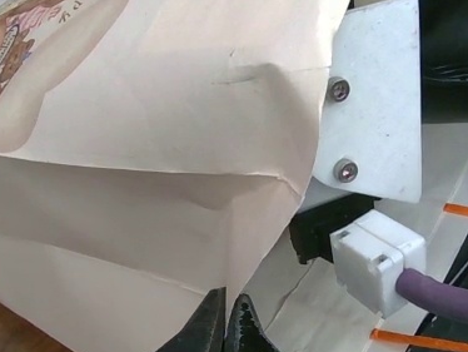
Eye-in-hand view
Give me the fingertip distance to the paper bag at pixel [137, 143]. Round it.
0.06 metres
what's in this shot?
A creased, pale paper bag with some printing in the corner fills much of the view, with dark gripper tips at the bottom edge and a white block with a purple cable on the right.
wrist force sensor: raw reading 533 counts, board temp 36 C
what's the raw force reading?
533 counts
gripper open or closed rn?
It's closed or very nearly so, with the tips almost touching.
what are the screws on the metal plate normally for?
fastening parts together
